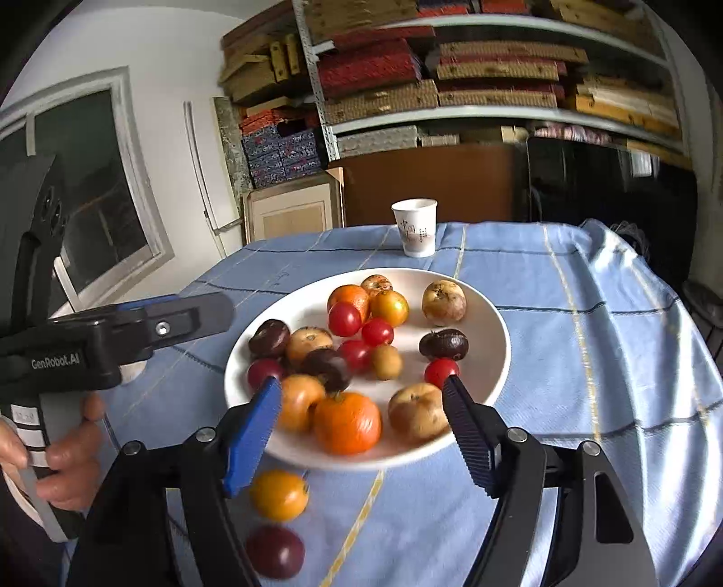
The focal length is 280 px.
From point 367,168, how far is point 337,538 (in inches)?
52.61

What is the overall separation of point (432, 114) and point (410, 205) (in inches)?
34.42

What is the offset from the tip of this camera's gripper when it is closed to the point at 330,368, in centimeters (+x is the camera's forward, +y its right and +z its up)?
(8.1, -2.6, -1.0)

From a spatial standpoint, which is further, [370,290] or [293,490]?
[370,290]

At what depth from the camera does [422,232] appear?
418 mm

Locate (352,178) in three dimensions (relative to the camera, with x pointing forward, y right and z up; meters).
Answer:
(1.243, -0.052, 0.625)

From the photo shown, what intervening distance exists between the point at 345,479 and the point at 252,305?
0.314 metres

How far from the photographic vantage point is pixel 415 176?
1131 millimetres

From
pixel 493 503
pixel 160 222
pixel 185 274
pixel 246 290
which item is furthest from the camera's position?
pixel 185 274

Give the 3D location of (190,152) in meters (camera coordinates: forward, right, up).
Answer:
(1.127, -0.945, 0.851)

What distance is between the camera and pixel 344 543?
0.418 ft

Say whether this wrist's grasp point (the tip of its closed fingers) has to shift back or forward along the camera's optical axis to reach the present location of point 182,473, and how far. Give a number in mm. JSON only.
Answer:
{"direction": "back", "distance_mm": 76}

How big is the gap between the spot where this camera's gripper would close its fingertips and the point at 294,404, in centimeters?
7.7

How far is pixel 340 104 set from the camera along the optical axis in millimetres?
1055

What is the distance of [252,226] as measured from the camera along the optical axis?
4.906 ft

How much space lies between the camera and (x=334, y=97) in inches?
40.65

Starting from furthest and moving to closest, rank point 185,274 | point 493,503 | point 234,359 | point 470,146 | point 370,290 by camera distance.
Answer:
1. point 185,274
2. point 470,146
3. point 370,290
4. point 234,359
5. point 493,503

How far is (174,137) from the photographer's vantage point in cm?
100.8

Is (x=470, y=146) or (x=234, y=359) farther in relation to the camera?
(x=470, y=146)

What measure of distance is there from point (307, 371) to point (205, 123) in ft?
5.470

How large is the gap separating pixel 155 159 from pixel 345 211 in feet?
3.467

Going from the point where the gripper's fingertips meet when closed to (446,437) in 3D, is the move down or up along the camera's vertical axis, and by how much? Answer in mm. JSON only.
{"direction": "down", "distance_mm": 39}

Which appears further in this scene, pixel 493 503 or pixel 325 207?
pixel 325 207

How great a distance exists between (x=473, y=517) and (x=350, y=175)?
4.465ft

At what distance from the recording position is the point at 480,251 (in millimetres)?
423

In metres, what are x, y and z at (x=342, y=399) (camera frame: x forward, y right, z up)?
(0.171, -0.014, -0.059)

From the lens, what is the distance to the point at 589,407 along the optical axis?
0.525ft
